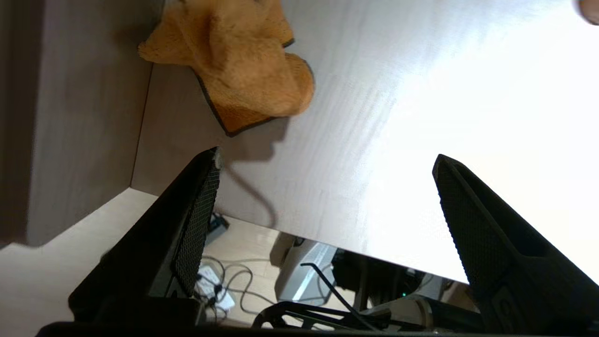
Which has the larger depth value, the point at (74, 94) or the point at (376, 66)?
the point at (376, 66)

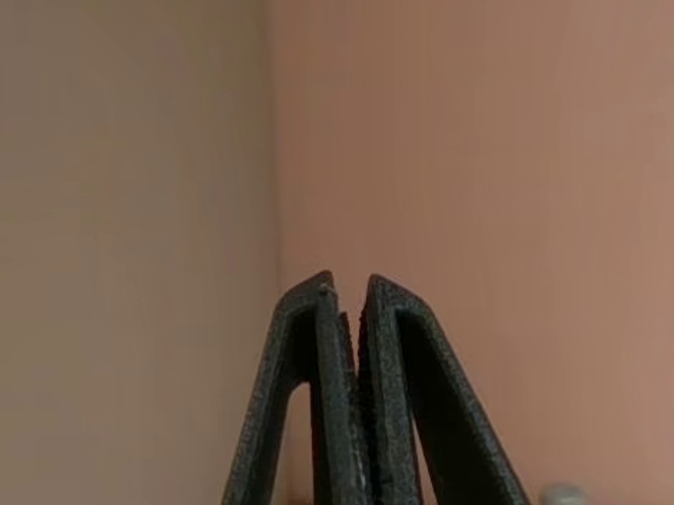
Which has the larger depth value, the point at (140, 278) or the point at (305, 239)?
the point at (305, 239)

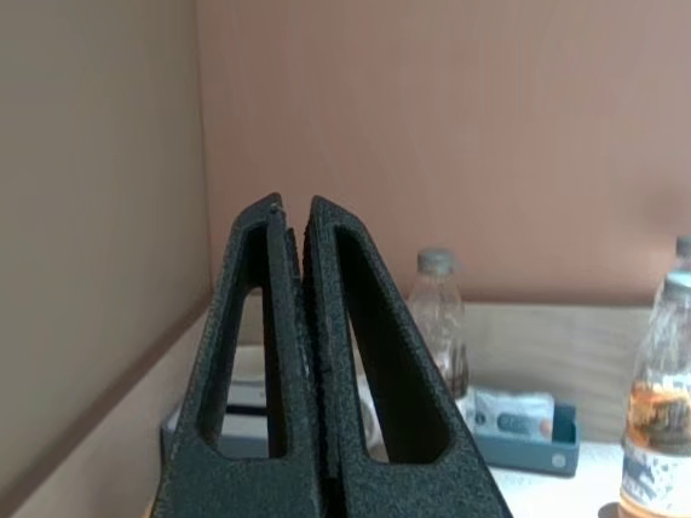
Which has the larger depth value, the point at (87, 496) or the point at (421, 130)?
the point at (421, 130)

